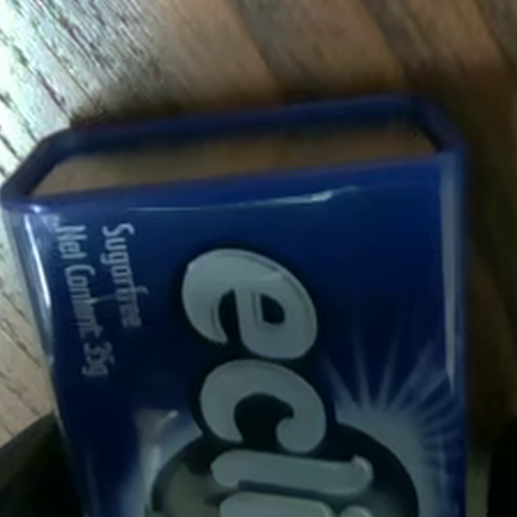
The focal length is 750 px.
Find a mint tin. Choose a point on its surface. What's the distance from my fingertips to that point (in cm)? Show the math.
Where the fingertips would meet: at (272, 455), depth: about 9.5 cm
Mint tin: at (275, 349), depth: about 6.4 cm
Forward = object depth - fingertip depth = 6.4 - 9.5 = -3.1 cm
Right of the fingertips: about 0.1 cm
Down from the fingertips: about -2.0 cm
Distance = sqrt(forward^2 + right^2 + down^2) = sqrt((-3.1)^2 + 0.1^2 + (-2.0)^2) = 3.7 cm
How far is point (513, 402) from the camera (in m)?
0.096
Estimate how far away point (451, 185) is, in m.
0.061
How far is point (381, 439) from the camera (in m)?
0.069
